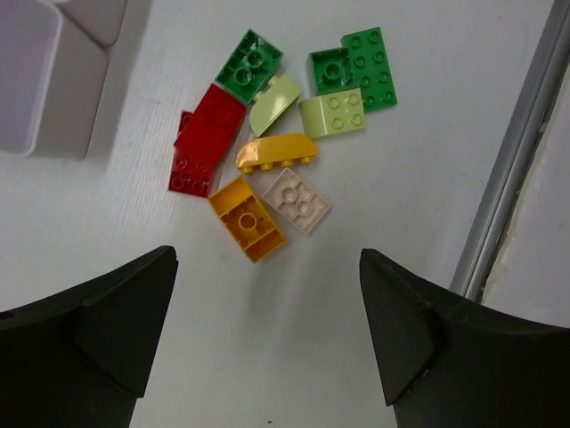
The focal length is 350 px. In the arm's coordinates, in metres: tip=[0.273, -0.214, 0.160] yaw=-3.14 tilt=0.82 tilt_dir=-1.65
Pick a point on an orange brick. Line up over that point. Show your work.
Orange brick: pixel (247, 218)
Going straight down, the gripper lands at: (260, 229)
Offset right in the image ≈ -0.010 m
Offset up in the image ≈ 0.008 m
Image right, in the arm's axes = (cos(yaw), sin(yaw)) = (cos(-3.14), sin(-3.14)) = (-1.000, -0.002)
Image up, in the arm's axes = (-sin(yaw), cos(yaw)) = (0.002, -1.000)
Move = offset right × image right + offset up × image up = -0.010 × (-1.000, -0.002) + 0.008 × (0.002, -1.000) = (0.010, -0.008) m
Target = tip + move = (0.273, -0.214) + (0.010, -0.008) = (0.283, -0.222) m
Length of the move = √(0.010² + (-0.008)²) = 0.013 m
Lined up before moving (within 0.02 m)? 0.013 < 0.02, so yes
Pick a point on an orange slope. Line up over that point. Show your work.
Orange slope: pixel (278, 152)
Going straight down, the gripper lands at: (260, 229)
Offset right in the image ≈ 0.014 m
Offset up in the image ≈ 0.058 m
Image right, in the arm's axes = (cos(yaw), sin(yaw)) = (cos(-3.14), sin(-3.14)) = (-1.000, -0.002)
Image up, in the arm's axes = (-sin(yaw), cos(yaw)) = (0.002, -1.000)
Move = offset right × image right + offset up × image up = 0.014 × (-1.000, -0.002) + 0.058 × (0.002, -1.000) = (-0.014, -0.058) m
Target = tip + move = (0.273, -0.214) + (-0.014, -0.058) = (0.259, -0.272) m
Length of the move = √((-0.014)² + (-0.058)²) = 0.060 m
Lined up before moving (within 0.02 m)? 0.060 ≥ 0.02, so no
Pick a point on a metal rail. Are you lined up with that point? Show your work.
Metal rail: pixel (512, 169)
Going straight down, the gripper lands at: (260, 229)
Offset right in the image ≈ 0.226 m
Offset up in the image ≈ 0.049 m
Image right, in the arm's axes = (cos(yaw), sin(yaw)) = (cos(-3.14), sin(-3.14)) = (-1.000, -0.002)
Image up, in the arm's axes = (-sin(yaw), cos(yaw)) = (0.002, -1.000)
Move = offset right × image right + offset up × image up = 0.226 × (-1.000, -0.002) + 0.049 × (0.002, -1.000) = (-0.226, -0.049) m
Target = tip + move = (0.273, -0.214) + (-0.226, -0.049) = (0.047, -0.263) m
Length of the move = √((-0.226)² + (-0.049)²) = 0.231 m
Lined up (within 0.02 m)? 0.231 ≥ 0.02, so no
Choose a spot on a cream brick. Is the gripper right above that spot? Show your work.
Cream brick: pixel (298, 201)
Going straight down, the gripper lands at: (260, 229)
Offset right in the image ≈ 0.031 m
Offset up in the image ≈ 0.021 m
Image right, in the arm's axes = (cos(yaw), sin(yaw)) = (cos(-3.14), sin(-3.14)) = (-1.000, -0.002)
Image up, in the arm's axes = (-sin(yaw), cos(yaw)) = (0.002, -1.000)
Move = offset right × image right + offset up × image up = 0.031 × (-1.000, -0.002) + 0.021 × (0.002, -1.000) = (-0.031, -0.021) m
Target = tip + move = (0.273, -0.214) + (-0.031, -0.021) = (0.242, -0.235) m
Length of the move = √((-0.031)² + (-0.021)²) = 0.037 m
Lined up (within 0.02 m)? 0.037 ≥ 0.02, so no
